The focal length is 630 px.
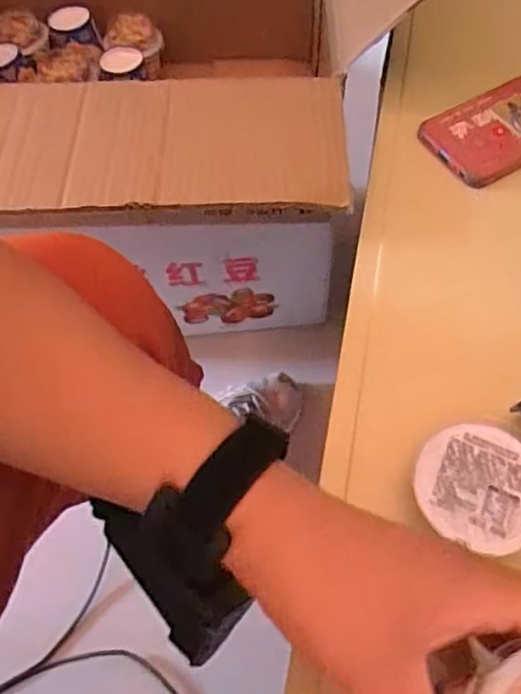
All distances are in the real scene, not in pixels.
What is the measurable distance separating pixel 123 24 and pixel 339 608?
640 mm

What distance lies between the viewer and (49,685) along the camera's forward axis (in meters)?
0.677

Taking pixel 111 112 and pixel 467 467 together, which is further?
pixel 111 112

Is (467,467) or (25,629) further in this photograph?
(25,629)

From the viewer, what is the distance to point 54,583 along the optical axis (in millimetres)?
671

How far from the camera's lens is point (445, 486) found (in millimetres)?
334

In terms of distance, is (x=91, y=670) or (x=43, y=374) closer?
(x=43, y=374)

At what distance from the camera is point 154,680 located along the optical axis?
69.2cm

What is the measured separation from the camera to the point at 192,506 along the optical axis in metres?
0.288

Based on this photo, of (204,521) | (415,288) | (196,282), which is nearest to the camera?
(204,521)

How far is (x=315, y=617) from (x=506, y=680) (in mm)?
69

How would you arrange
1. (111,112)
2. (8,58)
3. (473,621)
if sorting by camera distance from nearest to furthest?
(473,621) → (111,112) → (8,58)

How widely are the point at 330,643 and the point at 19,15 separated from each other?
0.698 meters

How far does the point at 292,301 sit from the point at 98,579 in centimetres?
39.1

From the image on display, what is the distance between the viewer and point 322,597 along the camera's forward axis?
23.2 cm

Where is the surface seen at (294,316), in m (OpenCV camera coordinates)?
(0.046, -0.044, 0.844)

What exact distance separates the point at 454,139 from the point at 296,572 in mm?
366

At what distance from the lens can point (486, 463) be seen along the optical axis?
1.118 feet

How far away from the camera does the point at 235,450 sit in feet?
0.919

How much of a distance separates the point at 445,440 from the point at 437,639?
13.5cm

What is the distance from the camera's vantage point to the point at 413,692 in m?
0.218

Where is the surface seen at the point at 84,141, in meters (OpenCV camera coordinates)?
(-0.141, -0.167, 0.499)

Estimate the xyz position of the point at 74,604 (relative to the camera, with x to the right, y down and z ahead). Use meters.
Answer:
(-0.191, 0.262, 0.688)
